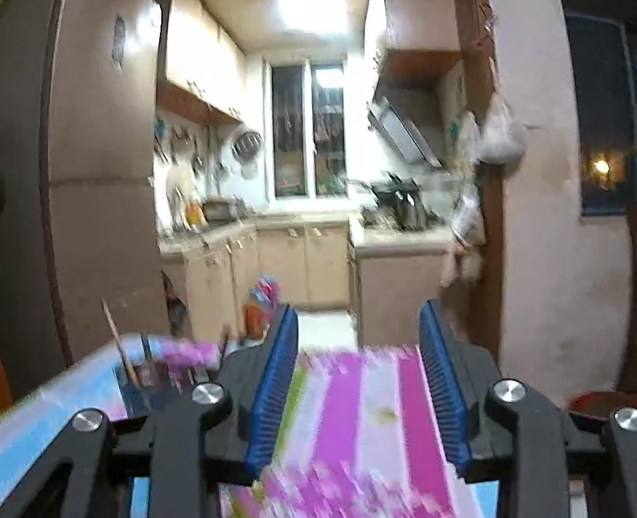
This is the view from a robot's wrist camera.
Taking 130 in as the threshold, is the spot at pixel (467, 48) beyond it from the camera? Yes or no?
no
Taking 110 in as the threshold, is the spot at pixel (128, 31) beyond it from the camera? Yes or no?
no
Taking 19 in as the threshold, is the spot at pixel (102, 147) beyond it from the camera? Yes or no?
yes
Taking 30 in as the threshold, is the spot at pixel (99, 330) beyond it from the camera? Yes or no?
yes
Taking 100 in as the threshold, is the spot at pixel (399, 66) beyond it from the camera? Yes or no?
no
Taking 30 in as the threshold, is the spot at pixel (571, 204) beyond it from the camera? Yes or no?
yes
